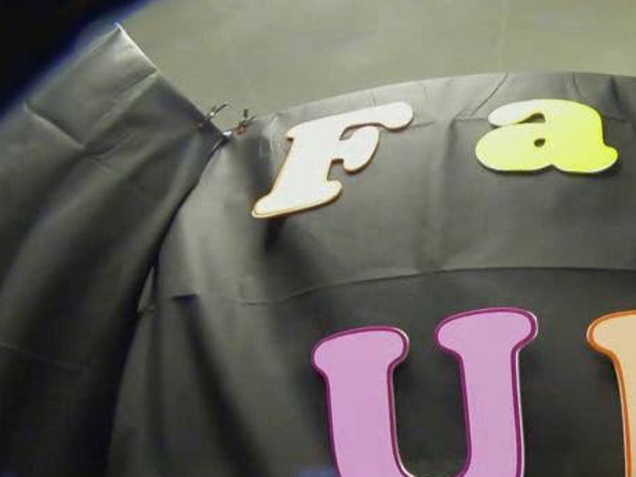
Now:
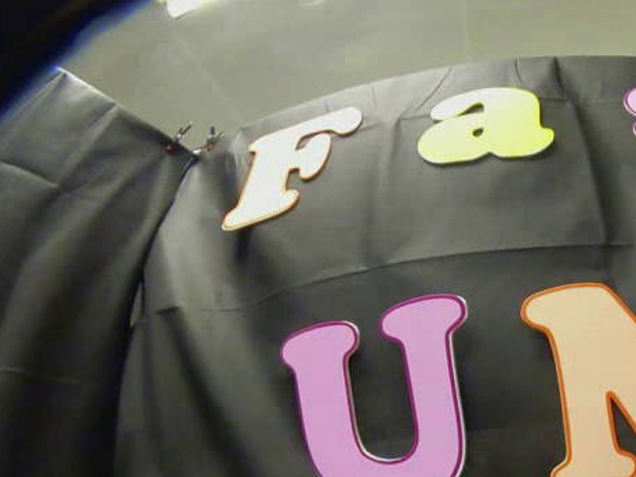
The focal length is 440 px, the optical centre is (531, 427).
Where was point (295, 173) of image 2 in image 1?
[339, 164]
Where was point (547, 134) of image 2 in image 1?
[610, 152]
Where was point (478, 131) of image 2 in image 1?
[539, 142]
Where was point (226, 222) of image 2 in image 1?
[257, 209]
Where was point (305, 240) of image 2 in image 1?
[348, 236]
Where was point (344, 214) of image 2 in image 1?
[393, 213]
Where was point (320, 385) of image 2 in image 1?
[358, 394]
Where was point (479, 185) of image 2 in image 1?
[540, 197]
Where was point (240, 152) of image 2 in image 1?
[276, 137]
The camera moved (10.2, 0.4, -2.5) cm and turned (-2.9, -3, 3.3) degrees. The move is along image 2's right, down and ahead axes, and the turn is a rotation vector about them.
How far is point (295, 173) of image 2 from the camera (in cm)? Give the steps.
In image 1: (339, 164)
Lens distortion: too large to triangulate
Estimated depth ~ 63.4 cm
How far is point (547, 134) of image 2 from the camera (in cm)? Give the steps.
In image 1: (610, 152)
Lens distortion: too large to triangulate
Estimated depth ~ 58.8 cm
